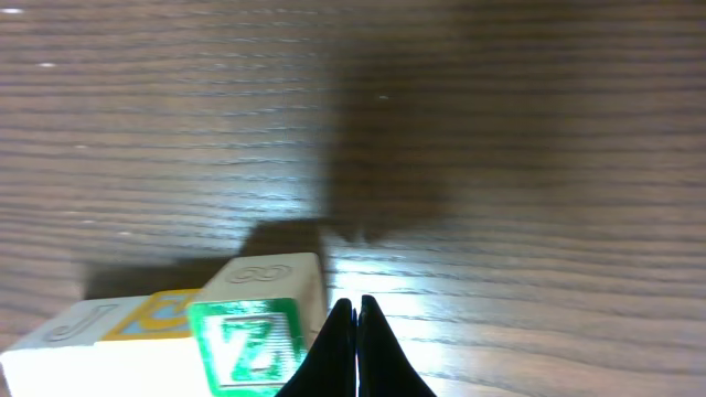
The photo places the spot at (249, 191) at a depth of 116 mm.
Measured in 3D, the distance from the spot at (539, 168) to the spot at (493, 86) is 28 mm.
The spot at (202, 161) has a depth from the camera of 116 mm.
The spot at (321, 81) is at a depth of 107 mm.
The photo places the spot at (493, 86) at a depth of 103 mm.
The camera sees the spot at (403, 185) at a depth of 112 mm.
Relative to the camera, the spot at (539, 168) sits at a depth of 107 mm.
